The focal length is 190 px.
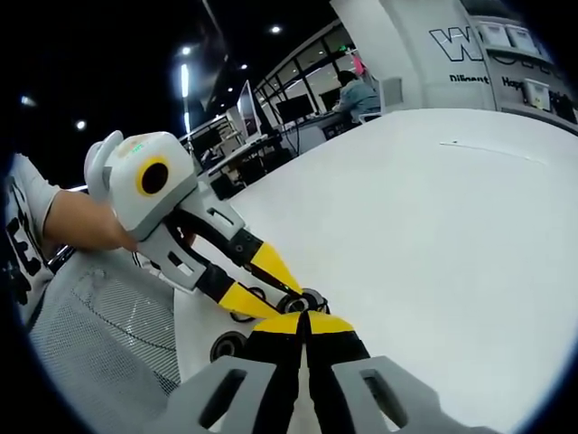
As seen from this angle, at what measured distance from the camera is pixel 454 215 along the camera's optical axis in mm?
154

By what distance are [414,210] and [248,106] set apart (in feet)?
2.476

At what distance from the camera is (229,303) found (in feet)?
0.394

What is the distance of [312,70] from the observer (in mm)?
3090

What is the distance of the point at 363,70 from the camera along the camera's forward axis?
5.489 ft

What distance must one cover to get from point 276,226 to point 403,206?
0.186m

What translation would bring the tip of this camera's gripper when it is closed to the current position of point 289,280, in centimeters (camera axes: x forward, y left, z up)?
(1.7, 1.1, 1.8)

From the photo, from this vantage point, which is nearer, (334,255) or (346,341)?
(346,341)

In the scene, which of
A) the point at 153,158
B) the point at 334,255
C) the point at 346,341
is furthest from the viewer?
the point at 334,255

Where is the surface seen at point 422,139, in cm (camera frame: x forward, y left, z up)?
(36.0, -29.9, 20.1)

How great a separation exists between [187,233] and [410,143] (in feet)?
1.520

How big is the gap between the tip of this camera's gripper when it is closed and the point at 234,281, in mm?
53

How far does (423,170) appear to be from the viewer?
252mm

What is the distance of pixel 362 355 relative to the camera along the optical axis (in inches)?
2.38

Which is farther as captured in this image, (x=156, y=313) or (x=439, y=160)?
(x=439, y=160)

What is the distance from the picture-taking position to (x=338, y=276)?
169 millimetres

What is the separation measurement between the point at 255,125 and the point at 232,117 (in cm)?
455.1

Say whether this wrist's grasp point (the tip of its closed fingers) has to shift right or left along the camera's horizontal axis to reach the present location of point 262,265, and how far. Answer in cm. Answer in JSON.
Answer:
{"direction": "left", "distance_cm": 3.1}

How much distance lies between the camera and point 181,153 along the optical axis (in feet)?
0.380

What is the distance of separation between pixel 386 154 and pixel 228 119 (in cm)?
501.4

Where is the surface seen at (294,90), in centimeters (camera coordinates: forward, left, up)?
(373.5, 7.7, 310.3)

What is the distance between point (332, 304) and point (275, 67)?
4.941m

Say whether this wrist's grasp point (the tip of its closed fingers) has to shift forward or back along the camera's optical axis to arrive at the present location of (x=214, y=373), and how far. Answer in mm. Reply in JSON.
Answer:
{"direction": "back", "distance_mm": 80}

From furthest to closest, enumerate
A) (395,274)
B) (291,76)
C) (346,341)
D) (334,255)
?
(291,76), (334,255), (395,274), (346,341)

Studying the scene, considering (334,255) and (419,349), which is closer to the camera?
(419,349)

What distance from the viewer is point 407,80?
1263 millimetres

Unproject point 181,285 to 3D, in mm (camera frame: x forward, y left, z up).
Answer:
(115, 84, -45)
